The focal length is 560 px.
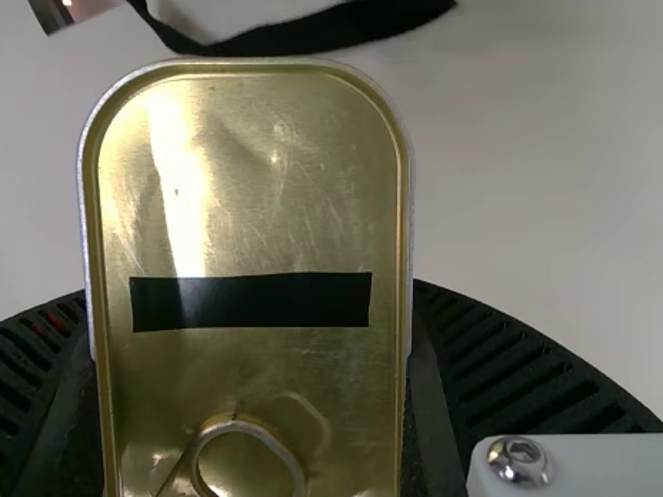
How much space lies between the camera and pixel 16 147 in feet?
0.895

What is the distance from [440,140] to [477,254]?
0.064 meters

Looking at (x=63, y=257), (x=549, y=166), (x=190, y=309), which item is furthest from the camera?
(x=549, y=166)

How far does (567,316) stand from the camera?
1.013 feet

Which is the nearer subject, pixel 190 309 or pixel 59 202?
pixel 190 309

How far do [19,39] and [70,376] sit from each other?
259 mm

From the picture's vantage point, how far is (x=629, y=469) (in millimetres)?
62

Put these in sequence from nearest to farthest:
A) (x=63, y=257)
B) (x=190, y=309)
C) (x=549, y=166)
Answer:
(x=190, y=309) → (x=63, y=257) → (x=549, y=166)

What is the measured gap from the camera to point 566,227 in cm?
31.2

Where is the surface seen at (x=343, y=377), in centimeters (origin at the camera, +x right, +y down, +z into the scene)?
(0.2, 2.2, 9.4)

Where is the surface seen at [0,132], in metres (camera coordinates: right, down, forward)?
(-0.166, -0.059, 0.272)

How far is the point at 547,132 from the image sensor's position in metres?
0.315

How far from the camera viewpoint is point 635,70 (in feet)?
1.067

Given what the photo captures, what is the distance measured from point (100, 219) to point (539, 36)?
298mm

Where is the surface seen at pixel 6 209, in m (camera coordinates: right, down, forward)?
(-0.162, -0.020, 0.270)

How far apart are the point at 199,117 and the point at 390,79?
23.4 centimetres

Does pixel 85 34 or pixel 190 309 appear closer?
pixel 190 309

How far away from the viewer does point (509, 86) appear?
31.4cm

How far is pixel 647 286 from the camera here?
31.7 centimetres

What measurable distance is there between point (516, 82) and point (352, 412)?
268mm

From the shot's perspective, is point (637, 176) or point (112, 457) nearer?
point (112, 457)

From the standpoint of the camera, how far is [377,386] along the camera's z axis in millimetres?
94
